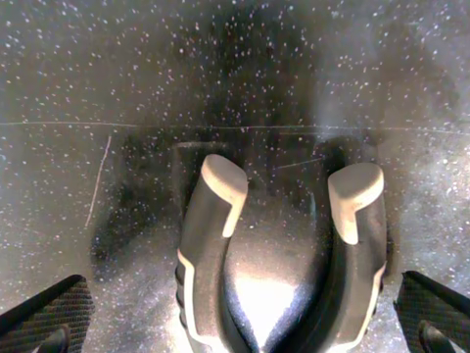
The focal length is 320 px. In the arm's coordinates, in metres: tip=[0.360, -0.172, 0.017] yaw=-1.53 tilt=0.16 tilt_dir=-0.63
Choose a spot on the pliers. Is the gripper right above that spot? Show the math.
Pliers: at (328, 331)
Where the gripper would land: (236, 284)
Gap right in the image ≈ 0.027 m
Gap up in the image ≈ -0.007 m
Image right, in the arm's axes = (cos(yaw), sin(yaw)) = (cos(-1.53), sin(-1.53)) = (0.041, -0.999)
Image up, in the arm's axes = (-sin(yaw), cos(yaw)) = (0.999, 0.041)
Move = gap right × image right + gap up × image up = 0.027 × (0.041, -0.999) + (-0.007) × (0.999, 0.041) = (-0.006, -0.027) m
Target = tip + move = (0.360, -0.172) + (-0.006, -0.027) = (0.354, -0.199) m
Length of the move = √((-0.006)² + (-0.027)²) = 0.028 m
Lined up (within 0.02 m)? 0.028 ≥ 0.02, so no
